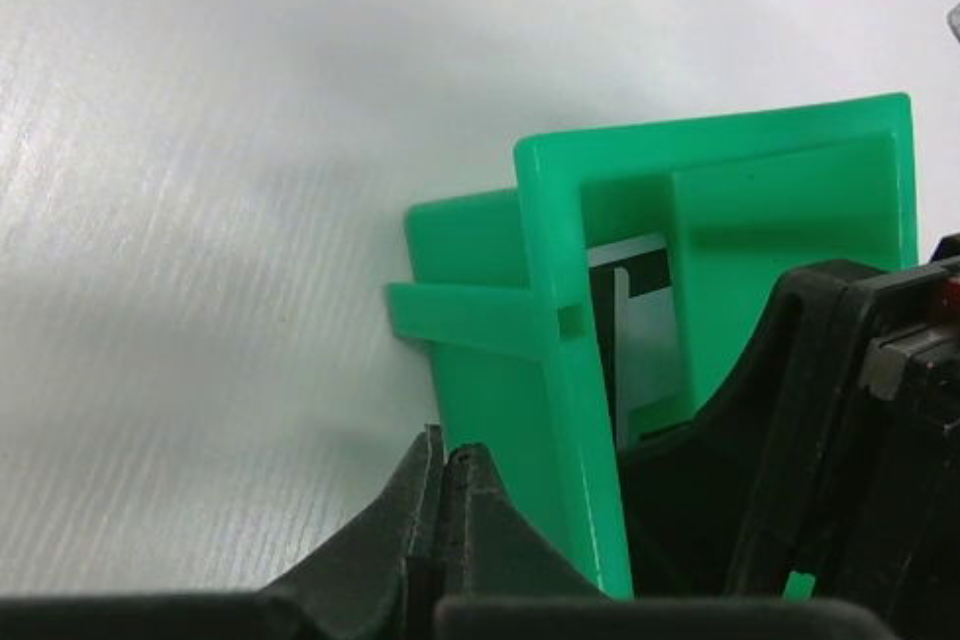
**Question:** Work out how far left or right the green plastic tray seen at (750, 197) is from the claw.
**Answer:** 8.5 cm to the right

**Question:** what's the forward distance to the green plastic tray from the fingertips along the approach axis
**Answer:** 10.7 cm

